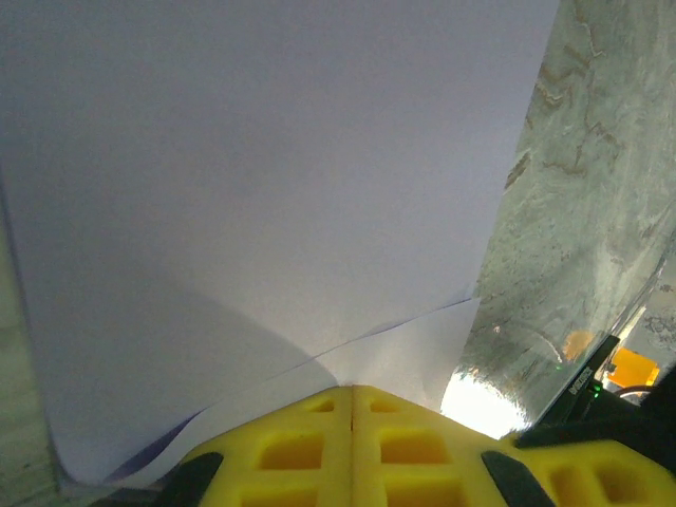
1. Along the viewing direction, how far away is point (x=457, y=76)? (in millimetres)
79 millimetres
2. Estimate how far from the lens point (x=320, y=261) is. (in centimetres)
7.1 centimetres
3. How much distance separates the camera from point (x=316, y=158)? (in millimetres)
62 millimetres
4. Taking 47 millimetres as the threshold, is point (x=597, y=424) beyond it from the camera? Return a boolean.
true
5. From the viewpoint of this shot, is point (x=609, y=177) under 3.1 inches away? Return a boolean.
false
